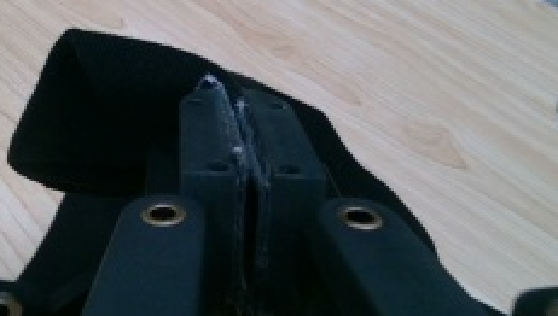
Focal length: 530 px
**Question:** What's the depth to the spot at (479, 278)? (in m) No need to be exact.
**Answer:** 0.28 m

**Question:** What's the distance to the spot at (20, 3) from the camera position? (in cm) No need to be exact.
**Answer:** 32 cm

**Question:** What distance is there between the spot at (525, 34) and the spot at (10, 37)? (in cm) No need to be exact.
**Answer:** 34 cm

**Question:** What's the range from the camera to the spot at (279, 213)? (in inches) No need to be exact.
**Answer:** 3 in

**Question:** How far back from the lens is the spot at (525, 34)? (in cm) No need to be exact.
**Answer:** 38 cm

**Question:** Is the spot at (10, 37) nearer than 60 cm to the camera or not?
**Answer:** yes

